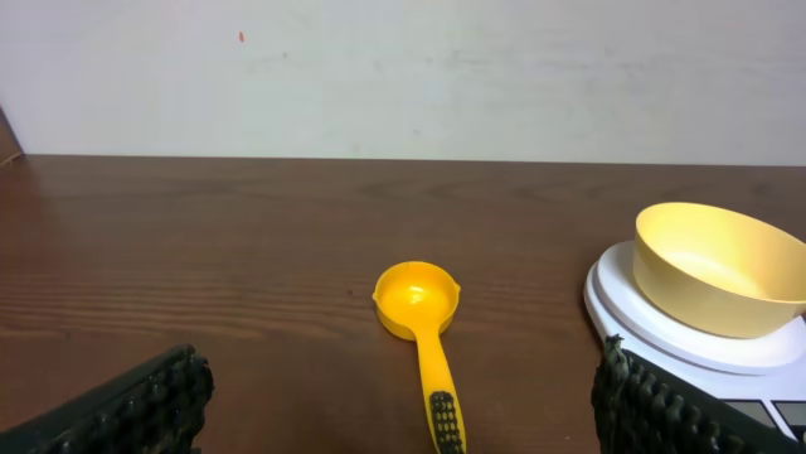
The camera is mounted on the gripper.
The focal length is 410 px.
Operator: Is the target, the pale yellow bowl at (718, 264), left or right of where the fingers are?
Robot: Right
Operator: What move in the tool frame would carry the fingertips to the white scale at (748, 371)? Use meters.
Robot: Right 0.221 meters, down 0.125 meters and forward 0.123 meters
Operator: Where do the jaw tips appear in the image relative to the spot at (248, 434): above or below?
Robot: Above
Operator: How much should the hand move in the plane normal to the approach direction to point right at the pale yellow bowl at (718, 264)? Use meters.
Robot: Right 0.253 meters and down 0.098 meters
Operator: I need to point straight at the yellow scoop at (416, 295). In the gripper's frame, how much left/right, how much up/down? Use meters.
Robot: Right 0.009 meters and down 0.134 meters
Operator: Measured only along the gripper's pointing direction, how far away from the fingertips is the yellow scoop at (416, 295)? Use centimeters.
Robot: 21.8 centimeters
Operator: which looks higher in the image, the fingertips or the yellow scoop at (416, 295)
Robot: The yellow scoop at (416, 295)
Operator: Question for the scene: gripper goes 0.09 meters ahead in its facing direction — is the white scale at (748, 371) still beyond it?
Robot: Yep
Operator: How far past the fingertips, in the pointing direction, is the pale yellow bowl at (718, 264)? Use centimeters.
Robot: 21.1 centimeters
